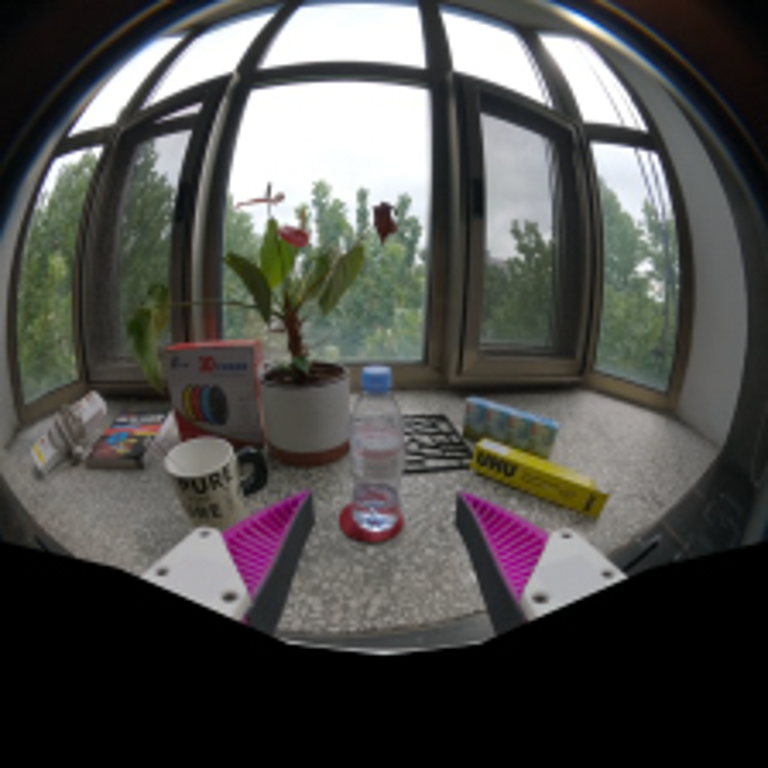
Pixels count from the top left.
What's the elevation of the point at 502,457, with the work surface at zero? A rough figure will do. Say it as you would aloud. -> five centimetres
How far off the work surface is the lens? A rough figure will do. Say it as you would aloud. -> thirty-one centimetres
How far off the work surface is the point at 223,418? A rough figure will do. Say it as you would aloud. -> six centimetres
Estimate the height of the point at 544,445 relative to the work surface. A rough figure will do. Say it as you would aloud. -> five centimetres
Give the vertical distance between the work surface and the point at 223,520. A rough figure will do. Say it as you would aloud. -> six centimetres
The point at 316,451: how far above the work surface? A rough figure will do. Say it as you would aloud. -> three centimetres
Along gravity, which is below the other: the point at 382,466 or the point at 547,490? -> the point at 547,490
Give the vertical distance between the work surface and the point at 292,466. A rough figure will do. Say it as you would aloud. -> zero centimetres
